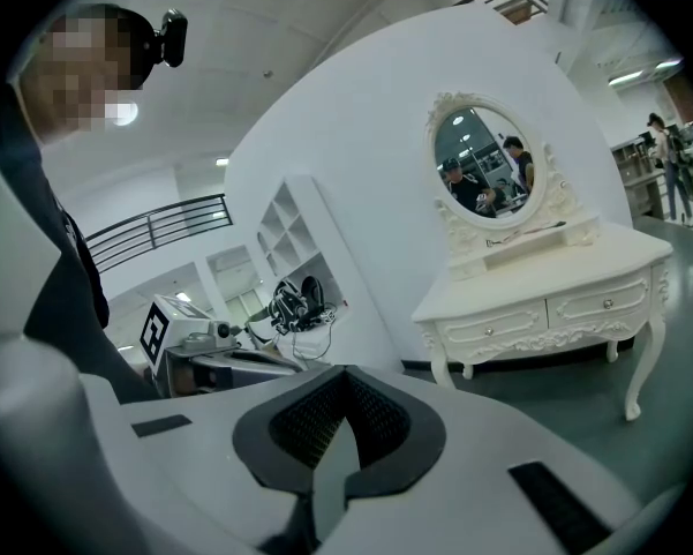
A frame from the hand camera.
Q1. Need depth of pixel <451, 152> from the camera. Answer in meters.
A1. 0.665 metres

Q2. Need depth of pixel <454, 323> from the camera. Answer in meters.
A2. 0.521 metres

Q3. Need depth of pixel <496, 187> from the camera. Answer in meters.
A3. 0.597 metres

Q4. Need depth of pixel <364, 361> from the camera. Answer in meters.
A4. 1.281 metres

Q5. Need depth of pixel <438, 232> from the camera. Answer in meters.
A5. 0.843 metres

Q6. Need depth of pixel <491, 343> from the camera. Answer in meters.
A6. 0.468 metres

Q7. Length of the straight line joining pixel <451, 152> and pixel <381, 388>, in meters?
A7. 1.015 metres

